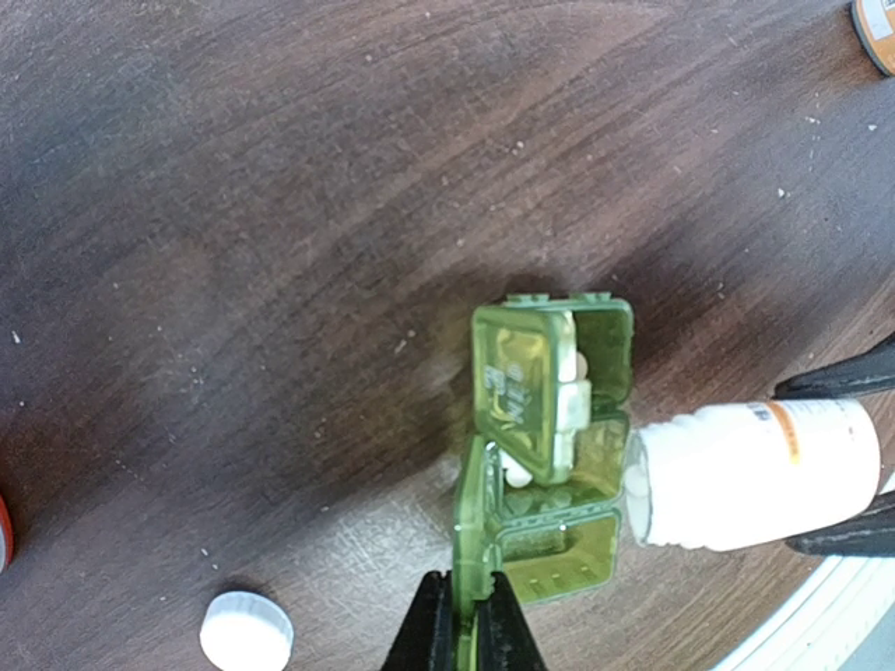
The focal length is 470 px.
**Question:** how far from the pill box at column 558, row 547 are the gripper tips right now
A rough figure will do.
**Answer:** About 4 centimetres.

